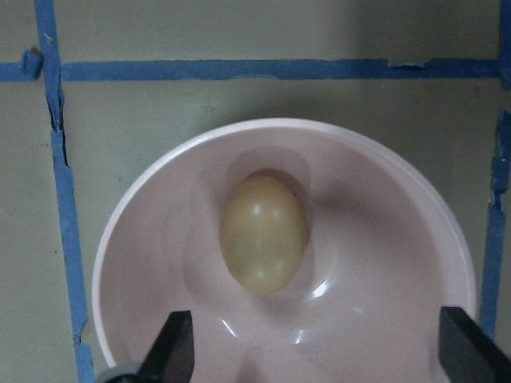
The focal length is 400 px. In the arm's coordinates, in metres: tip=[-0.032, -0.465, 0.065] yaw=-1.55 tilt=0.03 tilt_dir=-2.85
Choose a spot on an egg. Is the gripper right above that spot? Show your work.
Egg: at (264, 230)
Where the gripper would land: (304, 265)
Offset right in the picture ≈ -0.019 m
Offset up in the picture ≈ 0.027 m
Picture right, in the arm's axes = (cos(yaw), sin(yaw)) = (cos(-1.55), sin(-1.55)) = (0.021, -1.000)
Picture up, in the arm's axes = (-sin(yaw), cos(yaw)) = (1.000, 0.021)
Move = offset right × picture right + offset up × picture up = -0.019 × (0.021, -1.000) + 0.027 × (1.000, 0.021) = (0.027, 0.020) m
Goal = tip + move = (-0.032, -0.465) + (0.027, 0.020) = (-0.005, -0.445) m
Length of the move = √(0.027² + 0.020²) = 0.034 m
Lined up (within 0.02 m)? 0.034 ≥ 0.02, so no
